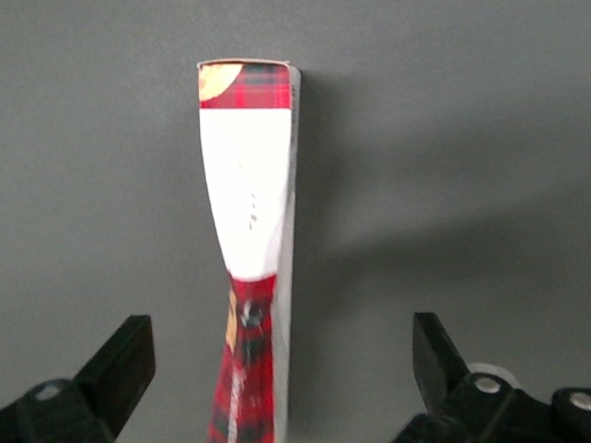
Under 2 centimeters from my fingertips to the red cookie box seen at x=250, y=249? nope
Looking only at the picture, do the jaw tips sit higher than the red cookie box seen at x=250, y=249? nope
